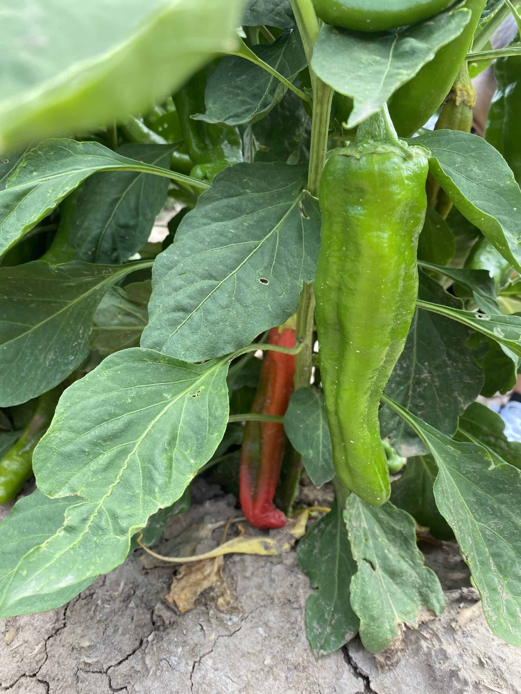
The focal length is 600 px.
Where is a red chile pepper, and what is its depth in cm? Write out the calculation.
Pixel: (267, 436)
Endpoints: (256, 526), (280, 327)
Size in the image = √((280 - 256)² + (526 - 327)²) = 200 px
Physical size ≈ 13.8 cm
Distance from the camera = focal length · physical size / size in the image = 600 · 13.8 / 200 = 41.4 cm
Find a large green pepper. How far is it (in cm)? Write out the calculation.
Pixel: (367, 291)
Endpoints: (353, 491), (383, 110)
Size in the image = √((383 - 353)² + (491 - 110)²) = 382 px
Physical size ≈ 15.9 cm
Distance from the camera = focal length · physical size / size in the image = 600 · 15.9 / 382 = 25.0 cm
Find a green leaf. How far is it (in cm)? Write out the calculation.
Pixel: (234, 262)
Endpoints: (169, 354), (304, 166)
Size in the image = √((304 - 169)² + (354 - 166)²) = 231 px
Physical size ≈ 10.2 cm
Distance from the camera = focal length · physical size / size in the image = 600 · 10.2 / 231 = 26.5 cm
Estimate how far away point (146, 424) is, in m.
0.260
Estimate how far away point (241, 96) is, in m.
0.292
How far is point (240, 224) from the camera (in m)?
0.276
